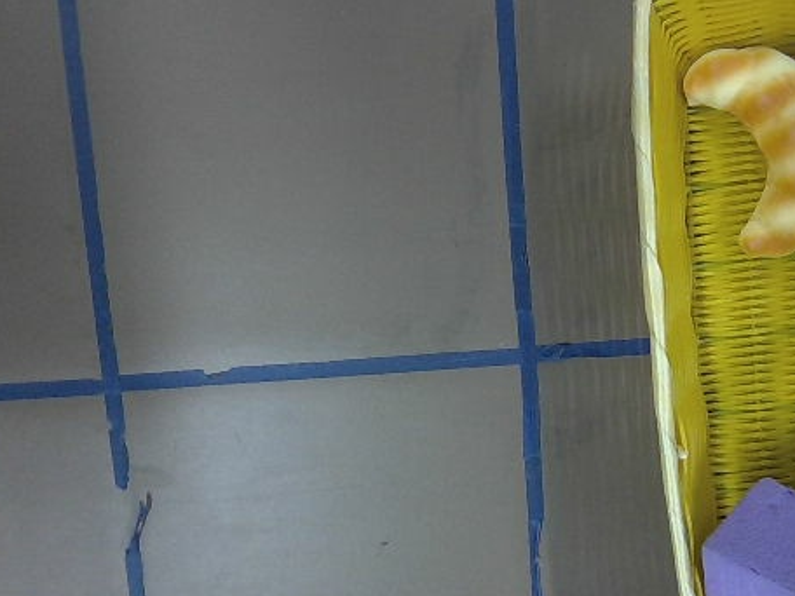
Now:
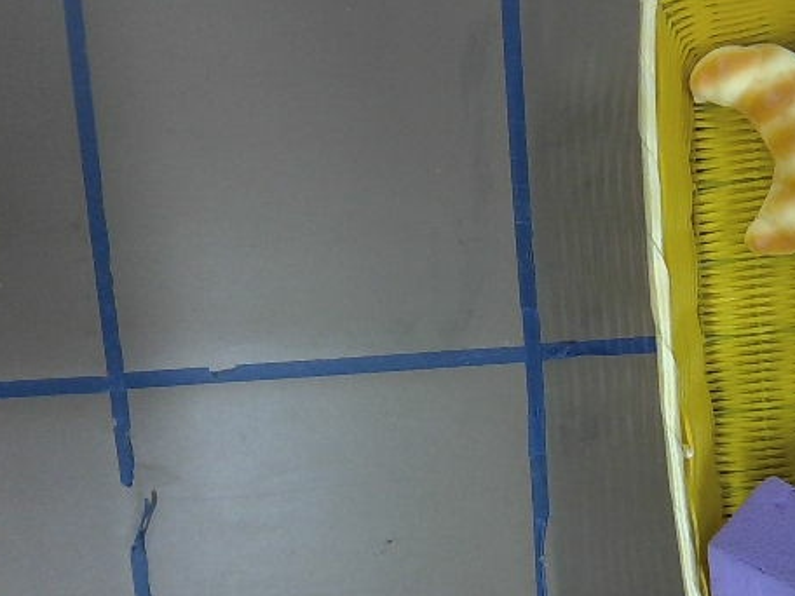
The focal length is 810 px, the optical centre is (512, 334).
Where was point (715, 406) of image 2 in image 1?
[709, 408]
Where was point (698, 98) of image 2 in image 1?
[691, 101]
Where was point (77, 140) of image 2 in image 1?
[72, 142]
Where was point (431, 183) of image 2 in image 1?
[426, 186]
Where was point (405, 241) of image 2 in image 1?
[400, 243]
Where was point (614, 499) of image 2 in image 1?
[609, 500]
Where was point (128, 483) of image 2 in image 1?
[123, 486]
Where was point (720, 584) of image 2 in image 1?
[715, 586]
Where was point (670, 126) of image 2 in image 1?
[663, 129]
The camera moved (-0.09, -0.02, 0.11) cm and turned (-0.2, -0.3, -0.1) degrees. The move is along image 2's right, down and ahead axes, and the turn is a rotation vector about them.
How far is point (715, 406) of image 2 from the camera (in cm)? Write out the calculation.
Match in image 1: (709, 408)
Lens distortion: small
Without the rotation = (709, 408) rotated by (0.2, 0.3, 0.1) degrees = (713, 406)
Shift in x = 713 − 715 = -2 px, too small to triangulate
Depth ≈ 47.3 cm
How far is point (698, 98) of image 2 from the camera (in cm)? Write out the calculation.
Match in image 1: (691, 101)
Lens distortion: small
Without the rotation = (691, 101) rotated by (0.2, 0.3, 0.1) degrees = (696, 98)
Shift in x = 696 − 698 = -2 px, too small to triangulate
Depth ≈ 44.1 cm
